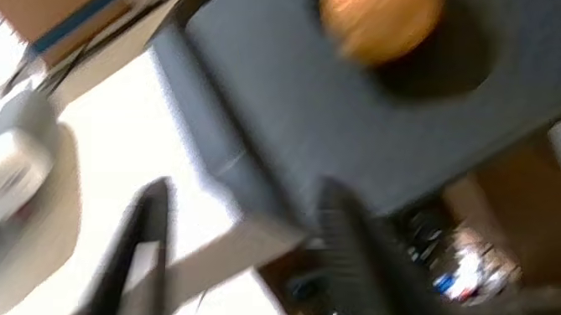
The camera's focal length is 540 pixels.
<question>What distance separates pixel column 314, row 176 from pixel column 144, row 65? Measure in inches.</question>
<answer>8.9 inches.</answer>
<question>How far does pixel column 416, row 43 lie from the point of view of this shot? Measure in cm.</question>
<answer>30.8 centimetres.</answer>
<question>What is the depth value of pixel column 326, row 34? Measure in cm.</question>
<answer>38.0 centimetres.</answer>
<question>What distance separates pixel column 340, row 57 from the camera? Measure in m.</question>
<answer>0.358 metres.</answer>
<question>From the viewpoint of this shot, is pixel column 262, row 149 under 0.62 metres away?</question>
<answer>Yes.</answer>
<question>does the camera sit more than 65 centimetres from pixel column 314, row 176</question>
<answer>No.</answer>
